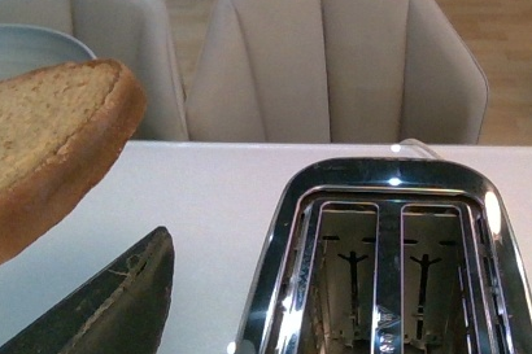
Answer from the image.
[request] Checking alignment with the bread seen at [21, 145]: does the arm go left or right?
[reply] Left.
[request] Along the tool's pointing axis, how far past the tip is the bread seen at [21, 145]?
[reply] About 87 millimeters.
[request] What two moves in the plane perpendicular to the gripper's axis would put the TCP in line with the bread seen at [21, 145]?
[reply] 128 millimeters to the left and 30 millimeters down.
